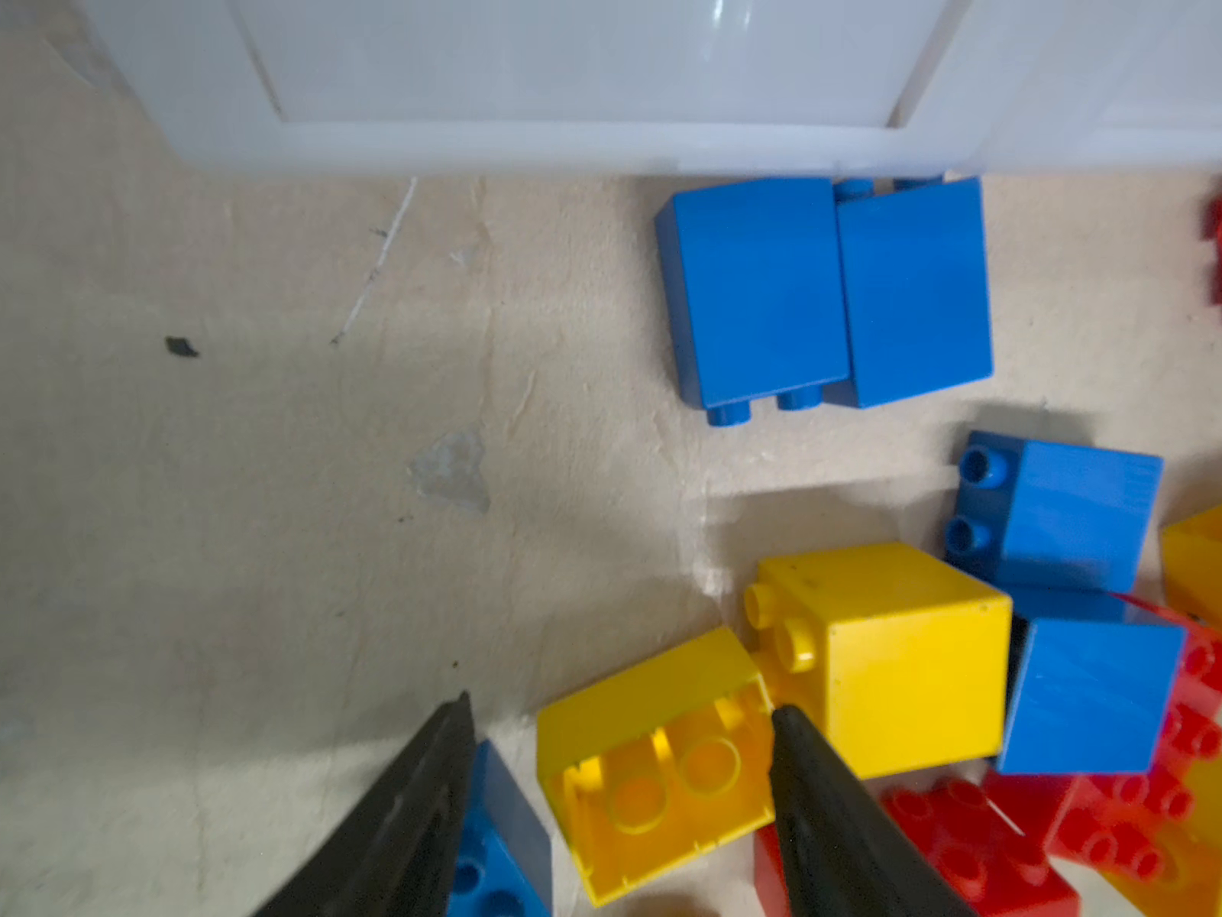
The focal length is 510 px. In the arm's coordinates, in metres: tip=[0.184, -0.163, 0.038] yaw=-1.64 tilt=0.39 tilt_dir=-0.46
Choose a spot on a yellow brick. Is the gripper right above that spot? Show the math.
Yellow brick: at (653, 763)
Going straight down, the gripper lands at: (612, 700)
Gap right in the picture: about 0.008 m
Gap up in the picture: about -0.010 m
Picture right, in the arm's axes = (cos(yaw), sin(yaw)) = (cos(-1.64), sin(-1.64)) = (-0.069, -0.998)
Picture up, in the arm's axes = (-sin(yaw), cos(yaw)) = (0.998, -0.069)
Move = gap right * picture right + gap up * picture up = 0.008 * (-0.069, -0.998) + (-0.010) * (0.998, -0.069) = (-0.011, -0.007) m
Target = tip + move = (0.184, -0.163) + (-0.011, -0.007) = (0.173, -0.170) m
Length of the move = sqrt((-0.011)^2 + (-0.007)^2) = 0.013 m
Lined up (within 0.02 m)? 0.013 < 0.02, so yes
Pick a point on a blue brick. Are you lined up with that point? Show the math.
Blue brick: at (505, 826)
Going straight down, the gripper lands at: (612, 700)
Gap right in the picture: about -0.022 m
Gap up in the picture: about -0.027 m
Picture right, in the arm's axes = (cos(yaw), sin(yaw)) = (cos(-1.64), sin(-1.64)) = (-0.069, -0.998)
Picture up, in the arm's axes = (-sin(yaw), cos(yaw)) = (0.998, -0.069)
Move = gap right * picture right + gap up * picture up = -0.022 * (-0.069, -0.998) + (-0.027) * (0.998, -0.069) = (-0.025, 0.024) m
Target = tip + move = (0.184, -0.163) + (-0.025, 0.024) = (0.159, -0.139) m
Length of the move = sqrt((-0.025)^2 + 0.024^2) = 0.035 m
Lined up (within 0.02 m)? 0.035 >= 0.02, so no
